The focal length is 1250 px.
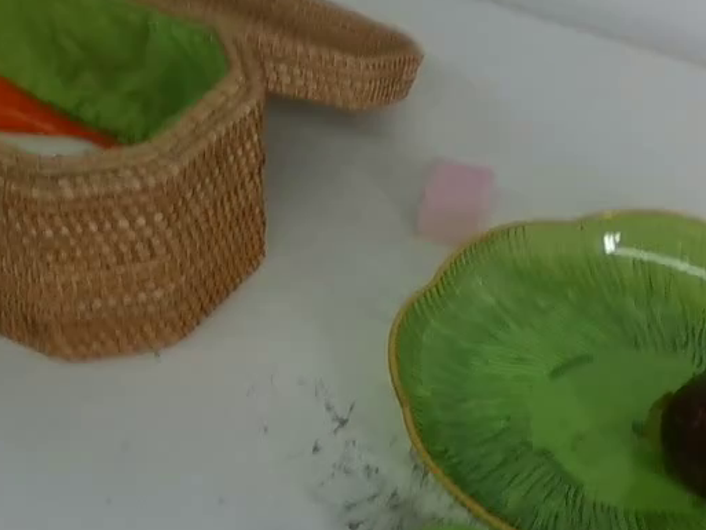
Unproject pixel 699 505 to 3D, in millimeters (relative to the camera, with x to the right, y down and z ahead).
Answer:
(160, 112, 583)

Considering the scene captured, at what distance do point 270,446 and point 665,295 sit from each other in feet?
0.750

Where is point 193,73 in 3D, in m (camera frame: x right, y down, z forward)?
(-0.081, -0.097, 0.642)

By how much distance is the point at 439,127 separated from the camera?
2.672ft

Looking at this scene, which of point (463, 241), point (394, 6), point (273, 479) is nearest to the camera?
point (273, 479)

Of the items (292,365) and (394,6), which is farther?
(394,6)

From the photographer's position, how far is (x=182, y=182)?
1.882 feet

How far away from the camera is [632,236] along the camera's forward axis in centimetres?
68.2

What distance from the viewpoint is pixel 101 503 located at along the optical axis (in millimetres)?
571

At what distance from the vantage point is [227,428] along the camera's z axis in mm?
611

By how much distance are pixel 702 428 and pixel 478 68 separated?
376 mm

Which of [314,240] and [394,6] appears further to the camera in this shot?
[394,6]

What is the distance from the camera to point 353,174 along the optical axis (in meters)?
0.776

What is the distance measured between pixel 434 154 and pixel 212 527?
1.047 feet

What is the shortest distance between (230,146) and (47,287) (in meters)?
0.109

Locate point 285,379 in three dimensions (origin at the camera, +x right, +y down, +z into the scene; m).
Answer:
(-0.035, 0.059, 0.639)

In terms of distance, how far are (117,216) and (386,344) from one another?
0.172m

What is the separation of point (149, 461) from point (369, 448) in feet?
0.353

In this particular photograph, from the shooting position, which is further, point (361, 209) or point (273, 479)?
point (361, 209)

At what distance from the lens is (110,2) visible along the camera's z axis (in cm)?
68.0

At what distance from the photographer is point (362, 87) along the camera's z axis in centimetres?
71.4

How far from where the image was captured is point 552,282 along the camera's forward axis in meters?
0.677

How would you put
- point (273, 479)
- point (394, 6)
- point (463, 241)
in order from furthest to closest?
point (394, 6), point (463, 241), point (273, 479)
